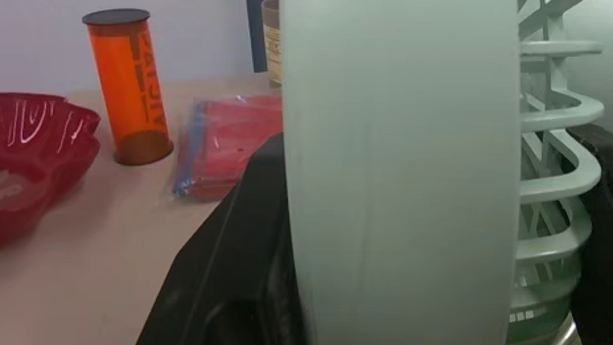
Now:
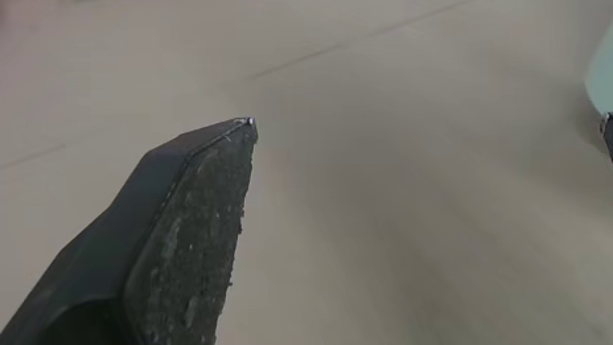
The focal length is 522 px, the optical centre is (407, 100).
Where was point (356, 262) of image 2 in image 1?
out of view
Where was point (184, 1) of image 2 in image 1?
hidden
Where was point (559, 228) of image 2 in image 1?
out of view
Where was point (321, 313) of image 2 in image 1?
out of view
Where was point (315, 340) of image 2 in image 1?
out of view
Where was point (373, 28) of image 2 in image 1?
hidden
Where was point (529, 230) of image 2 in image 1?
out of view
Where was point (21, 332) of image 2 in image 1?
on the gripper
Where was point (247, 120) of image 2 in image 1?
moved
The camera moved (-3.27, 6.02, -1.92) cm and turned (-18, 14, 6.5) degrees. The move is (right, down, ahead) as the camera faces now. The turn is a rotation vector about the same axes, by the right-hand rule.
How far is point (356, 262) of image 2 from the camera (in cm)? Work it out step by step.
In image 1: out of view, so can't triangulate
Depth by eye ≈ 22.1 cm
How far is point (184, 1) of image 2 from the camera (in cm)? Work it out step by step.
In image 1: hidden, so can't triangulate
Depth by eye ≈ 38.2 cm
